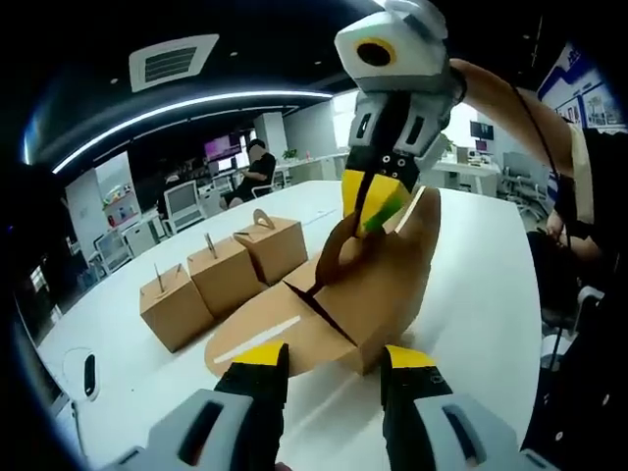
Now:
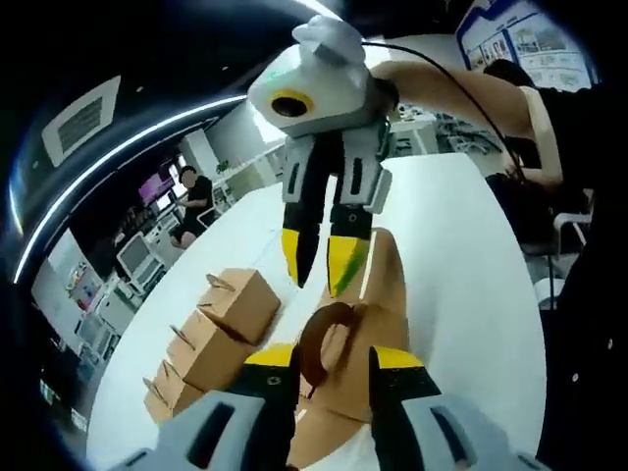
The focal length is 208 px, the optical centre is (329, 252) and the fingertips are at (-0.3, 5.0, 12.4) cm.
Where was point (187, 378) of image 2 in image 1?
[196, 277]
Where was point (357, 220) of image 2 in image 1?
[405, 166]
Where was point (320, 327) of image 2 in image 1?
[345, 232]
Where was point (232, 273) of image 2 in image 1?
[275, 219]
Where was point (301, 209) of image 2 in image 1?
[369, 154]
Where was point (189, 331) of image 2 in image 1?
[219, 246]
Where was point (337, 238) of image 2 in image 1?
[381, 177]
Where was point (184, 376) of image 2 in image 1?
[194, 274]
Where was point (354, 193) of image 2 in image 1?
[409, 143]
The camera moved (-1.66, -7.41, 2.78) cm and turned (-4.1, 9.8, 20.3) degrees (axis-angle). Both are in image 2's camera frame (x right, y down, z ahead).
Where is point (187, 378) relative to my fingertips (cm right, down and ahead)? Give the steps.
In image 1: (196, 277)
Lens distortion: too large to triangulate
Estimated depth ~ 18.7 cm
Right of the camera ~ -18.6 cm
Down from the camera ~ 16.5 cm
From the fingertips = (right, down, depth) - fingertips = (-18.6, 16.5, 18.7) - (-0.3, 5.0, 12.4) = (-18.3, 11.5, 6.3) cm
Would closing now pinch that exact spot? no
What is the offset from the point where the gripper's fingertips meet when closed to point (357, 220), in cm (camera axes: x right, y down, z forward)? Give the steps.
In image 1: (405, 166)
Lens distortion: too large to triangulate
Estimated depth ~ 13.6 cm
Right of the camera = (x - centre x) * depth / focal length = (357 - 329) * 13.6 / 208 = 1.8 cm
Down from the camera = (y - centre y) * depth / focal length = (220 - 252) * 13.6 / 208 = -2.1 cm
From the fingertips = (right, down, depth) - fingertips = (1.8, -2.1, 13.6) - (-0.3, 5.0, 12.4) = (2.1, -7.1, 1.2) cm
Would closing now pinch that exact spot? no
